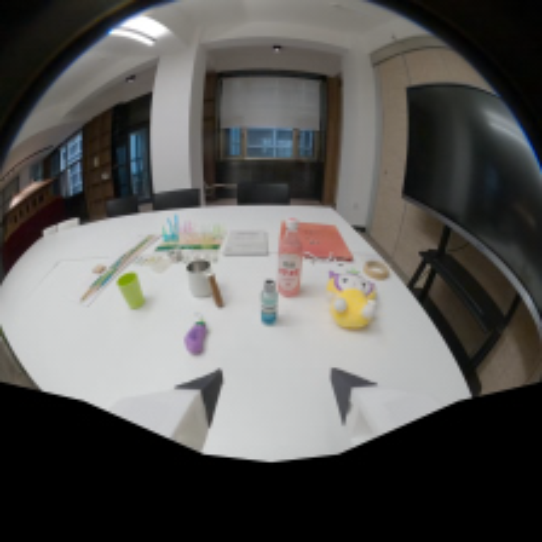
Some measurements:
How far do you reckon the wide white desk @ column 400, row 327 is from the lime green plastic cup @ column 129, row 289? 75.4 cm.
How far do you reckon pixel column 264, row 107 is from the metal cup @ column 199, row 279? 490.3 cm.
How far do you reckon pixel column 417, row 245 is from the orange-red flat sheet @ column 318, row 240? 162.8 cm.
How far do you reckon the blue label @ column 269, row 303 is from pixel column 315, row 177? 494.4 cm.
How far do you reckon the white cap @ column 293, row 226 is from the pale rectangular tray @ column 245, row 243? 40.3 cm.
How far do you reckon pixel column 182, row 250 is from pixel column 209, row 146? 416.2 cm.
